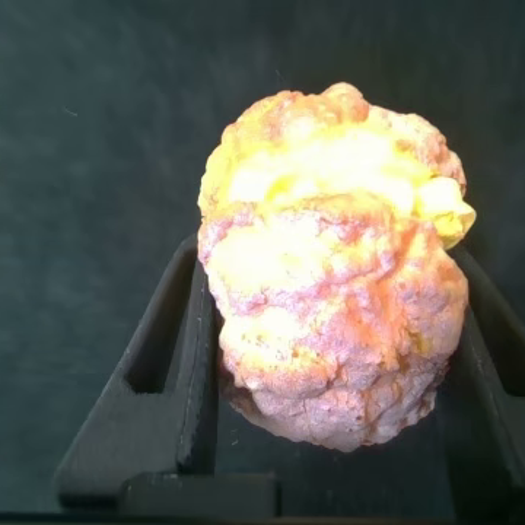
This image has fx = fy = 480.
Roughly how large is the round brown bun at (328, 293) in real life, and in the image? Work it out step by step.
True span ~ 8.5 cm
Endpoints: (316, 443), (347, 86)
Apparent span = sqrt((347 - 316)**2 + (443 - 86)**2) = 358 px
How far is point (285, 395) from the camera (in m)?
0.10
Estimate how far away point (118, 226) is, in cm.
14.4
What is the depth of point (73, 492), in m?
0.07
